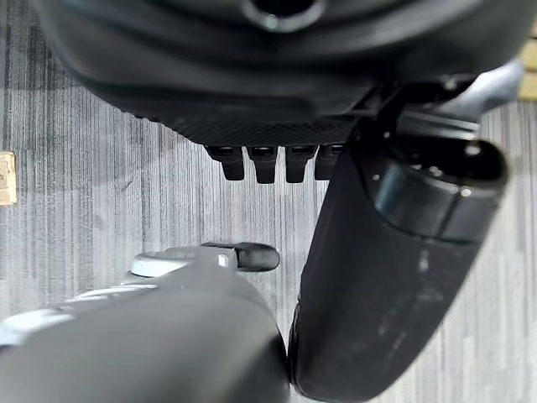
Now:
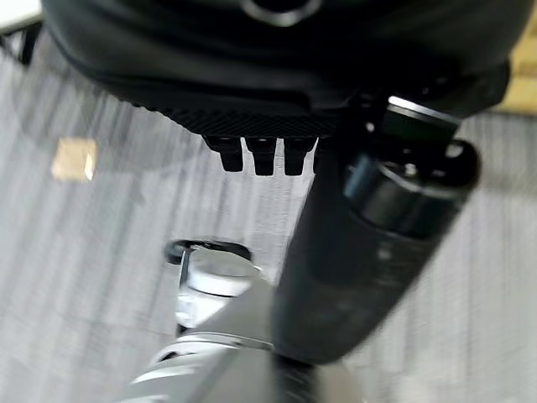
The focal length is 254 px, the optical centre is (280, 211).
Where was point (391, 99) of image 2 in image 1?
moved
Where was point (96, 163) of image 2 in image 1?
[21, 182]
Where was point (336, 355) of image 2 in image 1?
on the gripper
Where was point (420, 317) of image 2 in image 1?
hidden
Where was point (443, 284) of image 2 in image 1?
hidden
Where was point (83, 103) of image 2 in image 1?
out of view
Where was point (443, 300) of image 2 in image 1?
hidden
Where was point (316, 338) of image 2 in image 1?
on the gripper
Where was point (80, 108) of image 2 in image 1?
out of view
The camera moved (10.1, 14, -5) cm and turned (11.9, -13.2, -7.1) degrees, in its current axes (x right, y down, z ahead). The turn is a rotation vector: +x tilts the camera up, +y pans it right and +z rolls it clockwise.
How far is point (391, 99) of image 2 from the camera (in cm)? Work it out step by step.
In image 1: it moved, so can't triangulate
Depth by eye ≈ 4.8 cm
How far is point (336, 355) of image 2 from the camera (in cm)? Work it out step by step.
In image 1: it moves with the camera, so can't triangulate
Depth by eye ≈ 8.3 cm
